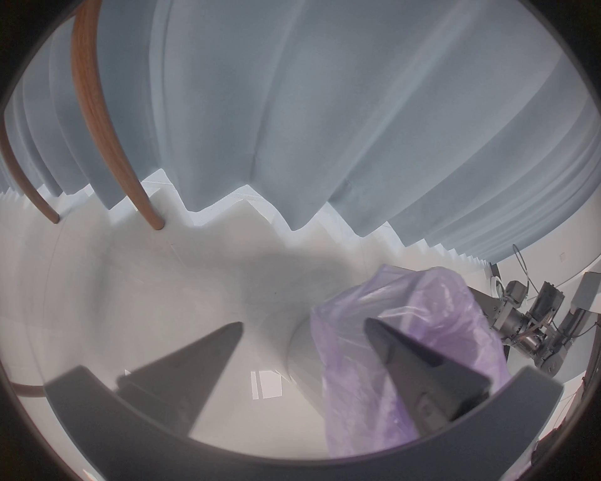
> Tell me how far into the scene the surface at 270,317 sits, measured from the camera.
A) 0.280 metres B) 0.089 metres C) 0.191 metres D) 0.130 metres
A
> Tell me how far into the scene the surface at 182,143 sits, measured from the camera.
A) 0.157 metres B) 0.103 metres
A
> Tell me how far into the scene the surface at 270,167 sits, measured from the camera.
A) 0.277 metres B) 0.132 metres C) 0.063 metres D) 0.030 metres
A
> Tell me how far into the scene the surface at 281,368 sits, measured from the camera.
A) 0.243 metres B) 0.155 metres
A
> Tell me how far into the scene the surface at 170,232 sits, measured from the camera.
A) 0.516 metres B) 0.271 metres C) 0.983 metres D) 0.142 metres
B
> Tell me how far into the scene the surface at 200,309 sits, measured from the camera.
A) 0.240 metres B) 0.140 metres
A
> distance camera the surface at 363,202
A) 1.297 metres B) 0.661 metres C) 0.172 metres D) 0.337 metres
D
